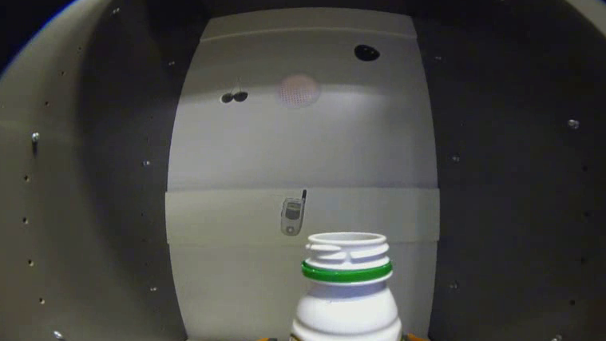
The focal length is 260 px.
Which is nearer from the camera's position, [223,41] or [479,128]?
[479,128]

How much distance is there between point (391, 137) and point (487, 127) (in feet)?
0.444

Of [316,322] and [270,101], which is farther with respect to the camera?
[270,101]

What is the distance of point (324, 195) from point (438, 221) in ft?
0.498

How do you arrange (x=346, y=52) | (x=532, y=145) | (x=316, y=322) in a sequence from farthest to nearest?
(x=346, y=52) → (x=532, y=145) → (x=316, y=322)

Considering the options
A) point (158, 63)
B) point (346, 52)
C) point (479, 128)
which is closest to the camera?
point (479, 128)

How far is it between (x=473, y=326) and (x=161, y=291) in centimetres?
37.1

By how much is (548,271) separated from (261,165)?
1.033 feet

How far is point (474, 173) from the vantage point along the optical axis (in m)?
0.216

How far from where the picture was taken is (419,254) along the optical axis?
280mm

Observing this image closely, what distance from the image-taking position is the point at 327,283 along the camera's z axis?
89mm

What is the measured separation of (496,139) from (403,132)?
0.472 feet

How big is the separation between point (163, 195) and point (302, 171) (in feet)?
0.622

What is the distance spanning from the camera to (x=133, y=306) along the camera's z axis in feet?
0.640

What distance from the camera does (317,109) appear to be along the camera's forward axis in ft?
1.085

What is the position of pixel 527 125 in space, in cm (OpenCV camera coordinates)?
(16.7, -5.2, 13.9)

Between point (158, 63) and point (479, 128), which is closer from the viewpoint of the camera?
point (479, 128)

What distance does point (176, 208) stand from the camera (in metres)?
0.307

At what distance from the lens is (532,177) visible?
133mm

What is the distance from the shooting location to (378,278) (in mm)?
89

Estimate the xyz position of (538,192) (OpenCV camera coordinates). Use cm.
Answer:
(16.6, 0.7, 12.5)

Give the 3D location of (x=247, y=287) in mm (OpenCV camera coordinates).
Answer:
(-74, 161, 283)

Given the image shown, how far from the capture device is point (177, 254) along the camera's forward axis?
0.976 ft
